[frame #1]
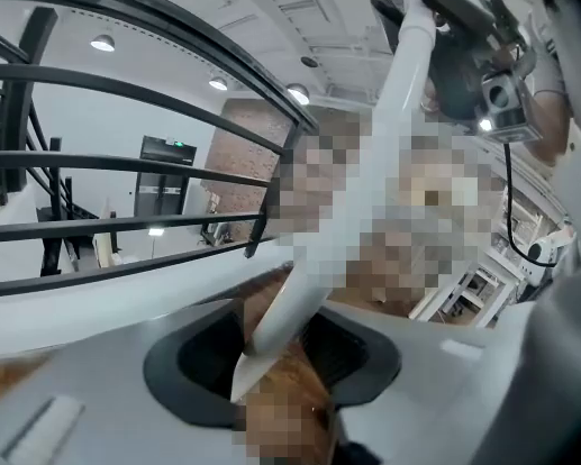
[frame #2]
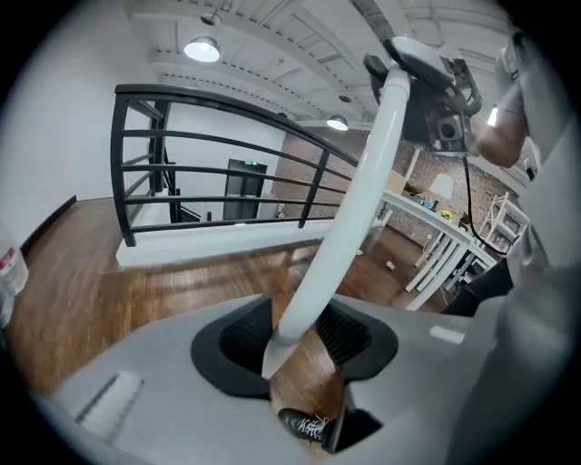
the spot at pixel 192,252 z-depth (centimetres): 80
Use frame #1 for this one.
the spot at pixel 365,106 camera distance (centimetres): 297
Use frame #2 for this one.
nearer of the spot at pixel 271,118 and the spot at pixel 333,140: spot at pixel 271,118
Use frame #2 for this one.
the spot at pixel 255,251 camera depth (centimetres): 109
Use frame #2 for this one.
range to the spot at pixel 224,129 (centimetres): 431
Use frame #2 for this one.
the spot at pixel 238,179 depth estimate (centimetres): 606
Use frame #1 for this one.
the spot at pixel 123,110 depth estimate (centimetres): 250
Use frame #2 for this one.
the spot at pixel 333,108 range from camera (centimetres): 372
